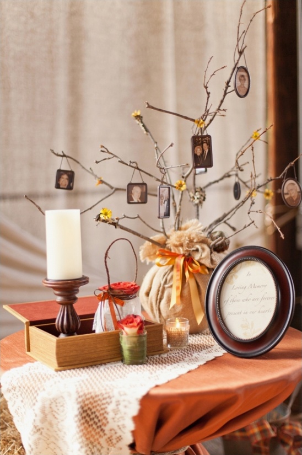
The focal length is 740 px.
Judging from the image, the burlap wrapped vase @ x=179, y=276 is about 25 centimetres long.
The longest measurement of the dark wood candlestick holder @ x=66, y=303 is around 12 centimetres.
Along the camera's viewing axis, the orange satin ribbon bow @ x=178, y=278 is 175 centimetres out.
Measured along its longest side, the white pillar candle @ x=63, y=244 is about 15 centimetres.
The estimated width of the glass jar with red flower @ x=116, y=300 is 11 centimetres.
The width across the burlap wrapped vase @ x=179, y=276 works out to 17 centimetres.
